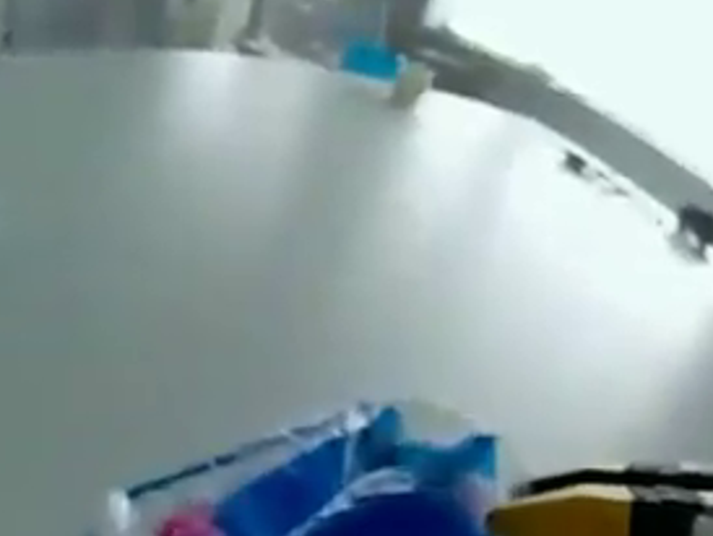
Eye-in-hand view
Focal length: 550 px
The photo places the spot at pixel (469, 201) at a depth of 57.3 centimeters.
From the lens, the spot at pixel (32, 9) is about 105.3 centimeters away.
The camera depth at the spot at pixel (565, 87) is 205.5 centimeters.
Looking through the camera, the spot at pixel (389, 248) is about 39.7 centimeters away.
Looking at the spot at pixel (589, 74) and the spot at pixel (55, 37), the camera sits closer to the spot at pixel (55, 37).
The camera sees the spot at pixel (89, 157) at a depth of 38.6 centimeters.
